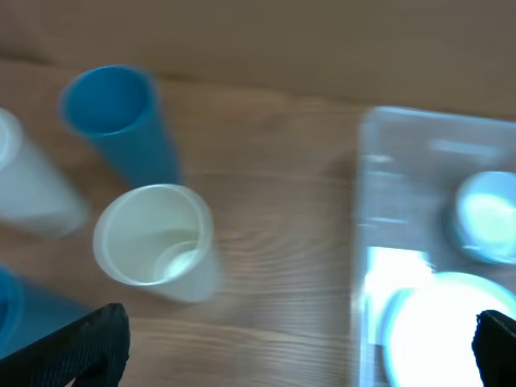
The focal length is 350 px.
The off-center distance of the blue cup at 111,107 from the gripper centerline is 8.8 inches to the left.
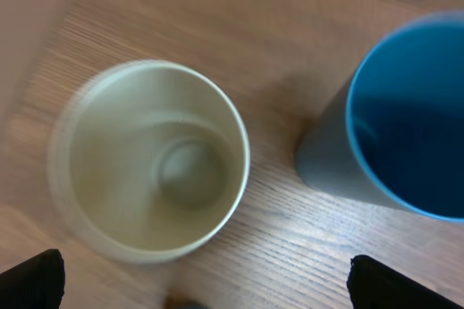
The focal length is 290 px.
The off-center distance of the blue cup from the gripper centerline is 5.8 inches to the right.
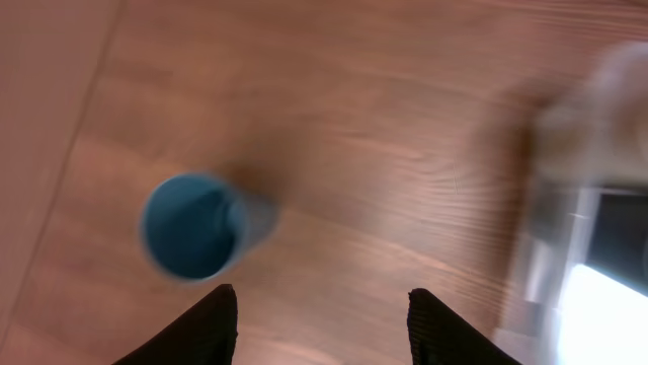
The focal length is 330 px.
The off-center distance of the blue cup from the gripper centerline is 5.5 inches to the left.
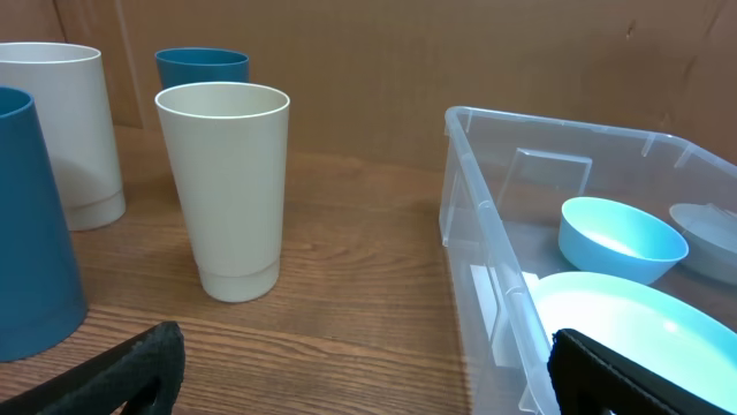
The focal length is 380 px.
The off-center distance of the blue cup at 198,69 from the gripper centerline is 6.3 inches to the left.
